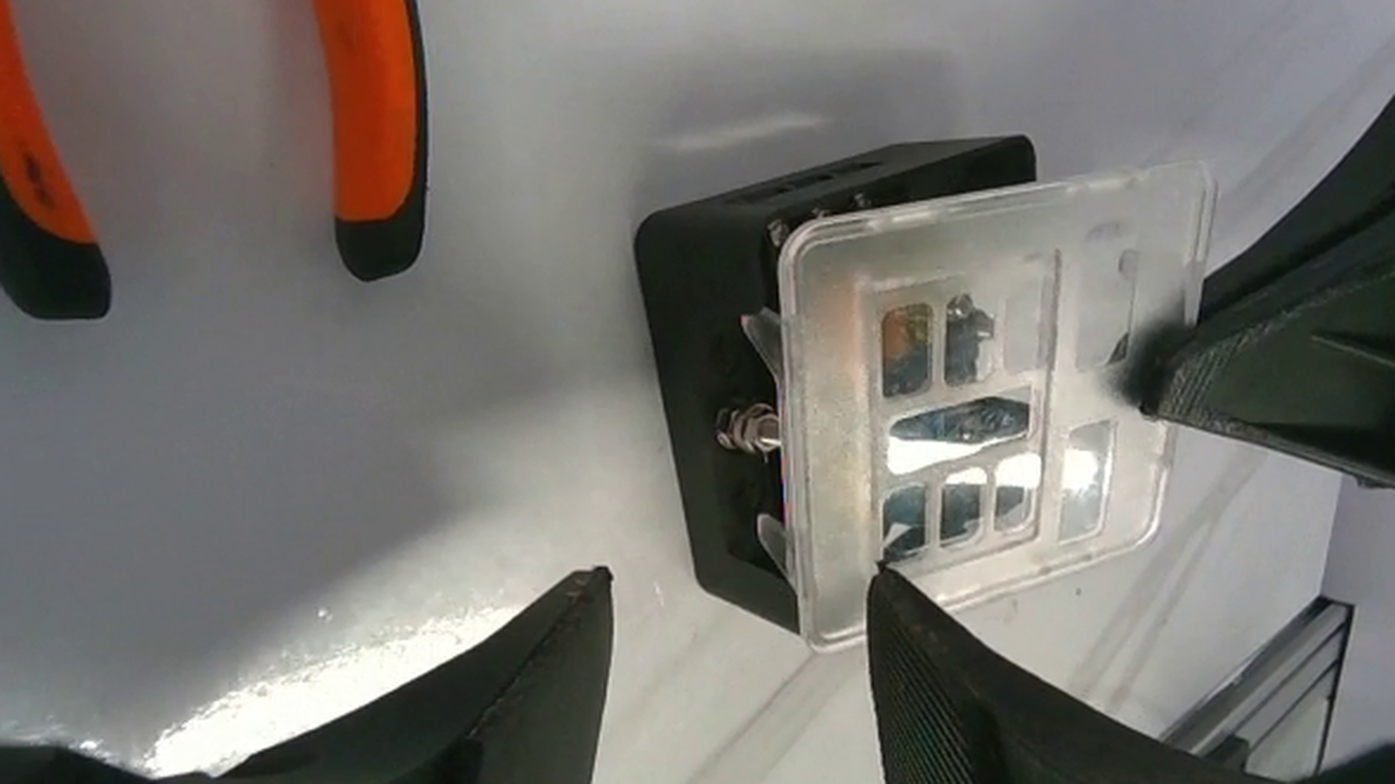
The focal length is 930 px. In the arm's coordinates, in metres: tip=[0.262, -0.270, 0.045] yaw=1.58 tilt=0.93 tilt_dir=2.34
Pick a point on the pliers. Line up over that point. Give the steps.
Pliers: pixel (43, 253)
Going straight down, the gripper lands at: (567, 522)
Error right in the image: about -0.074 m
Error up in the image: about 0.055 m
Image right, in the arm's axes = (cos(yaw), sin(yaw)) = (cos(1.58), sin(1.58)) = (-0.009, 1.000)
Image up, in the arm's axes = (-sin(yaw), cos(yaw)) = (-1.000, -0.009)
Move = error right * image right + error up * image up = -0.074 * (-0.009, 1.000) + 0.055 * (-1.000, -0.009) = (-0.054, -0.074) m
Goal = tip + move = (0.262, -0.270) + (-0.054, -0.074) = (0.208, -0.344) m
Distance to move = sqrt((-0.054)^2 + (-0.074)^2) = 0.092 m
Lined up before the move (within 0.02 m)? 0.092 >= 0.02, so no
